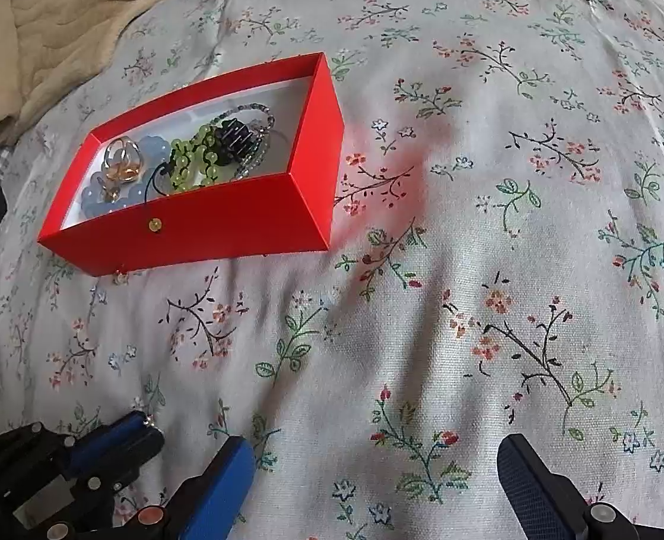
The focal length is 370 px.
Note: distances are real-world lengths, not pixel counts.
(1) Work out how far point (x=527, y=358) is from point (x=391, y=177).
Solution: about 4.5 inches
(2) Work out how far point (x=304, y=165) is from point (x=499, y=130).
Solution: about 4.5 inches
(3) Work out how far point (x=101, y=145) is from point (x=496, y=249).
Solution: about 10.5 inches
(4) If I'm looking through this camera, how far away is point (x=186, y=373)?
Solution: about 6.7 inches
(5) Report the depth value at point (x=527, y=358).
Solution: about 5.1 inches
